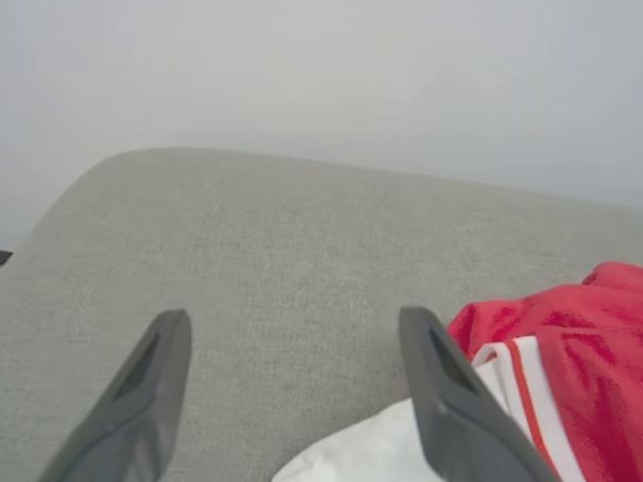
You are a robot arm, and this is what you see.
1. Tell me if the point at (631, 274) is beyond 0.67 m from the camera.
Nope
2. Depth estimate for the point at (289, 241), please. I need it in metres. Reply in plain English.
The estimated depth of the point at (289, 241) from the camera is 0.395 m.
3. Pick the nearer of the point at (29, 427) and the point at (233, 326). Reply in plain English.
The point at (29, 427) and the point at (233, 326) differ in depth, and the closer of them is the point at (29, 427).
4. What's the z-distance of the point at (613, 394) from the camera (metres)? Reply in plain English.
The camera depth at the point at (613, 394) is 0.188 m.
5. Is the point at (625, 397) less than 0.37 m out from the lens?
Yep
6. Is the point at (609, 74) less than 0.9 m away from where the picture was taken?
Yep
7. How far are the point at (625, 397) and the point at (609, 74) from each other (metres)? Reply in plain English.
The straight-line distance between the point at (625, 397) and the point at (609, 74) is 0.510 m.
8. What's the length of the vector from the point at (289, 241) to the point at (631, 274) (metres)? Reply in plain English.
distance from the point at (289, 241) to the point at (631, 274) is roughly 0.219 m
